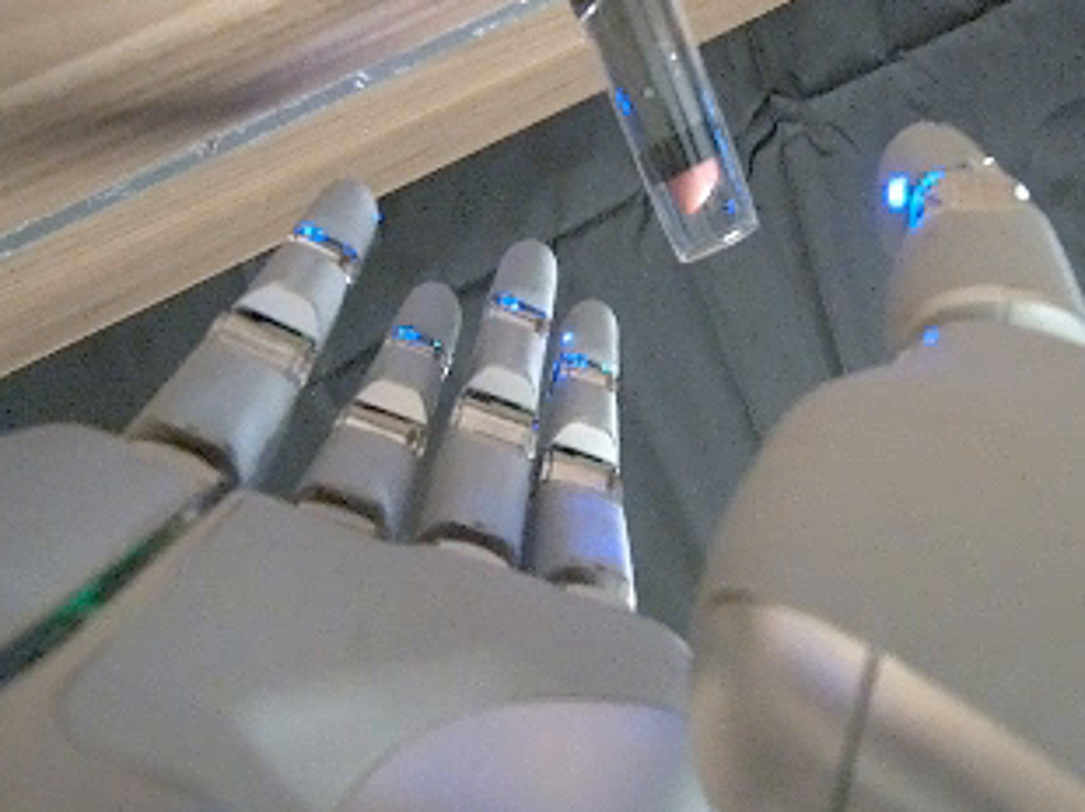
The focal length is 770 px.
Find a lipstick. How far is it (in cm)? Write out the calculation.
Pixel: (649, 43)
Opposite edges: (604, 61), (685, 29)
Size in the image = sqrt((685 - 604)^2 + (61 - 29)^2) = 87 px
True size: about 1.7 cm
Depth = focal length * true size / size in the image = 770 * 1.7 / 87 = 15.0 cm
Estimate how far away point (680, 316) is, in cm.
62.9
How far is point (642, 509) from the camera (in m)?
0.659
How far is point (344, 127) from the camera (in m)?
0.274
